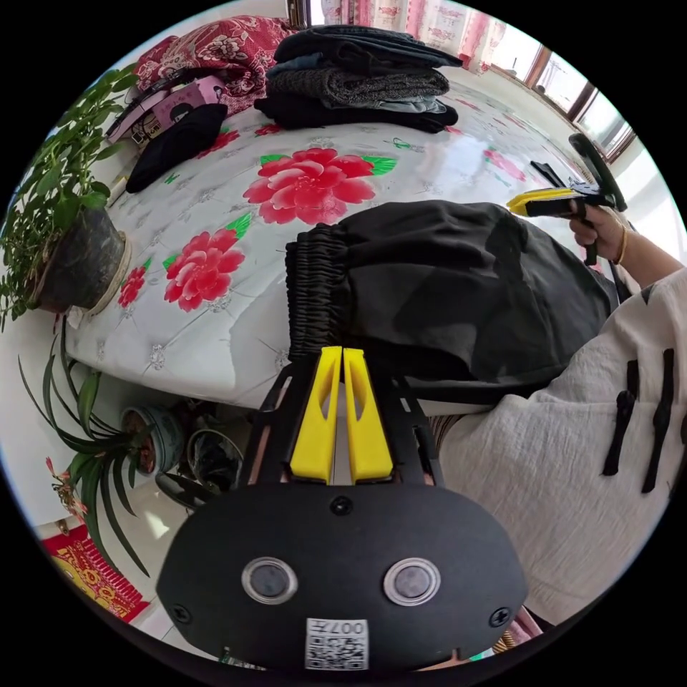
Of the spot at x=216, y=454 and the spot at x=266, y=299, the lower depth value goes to the spot at x=266, y=299.
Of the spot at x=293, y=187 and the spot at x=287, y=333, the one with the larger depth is the spot at x=293, y=187.
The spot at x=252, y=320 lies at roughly 0.223 metres from the camera.
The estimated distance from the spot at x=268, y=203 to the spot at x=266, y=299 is 0.174 metres.
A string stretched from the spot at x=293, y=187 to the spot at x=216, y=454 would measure 1.098 metres.
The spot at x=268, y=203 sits 0.256 metres from the camera.
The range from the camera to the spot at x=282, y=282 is 0.232 metres.
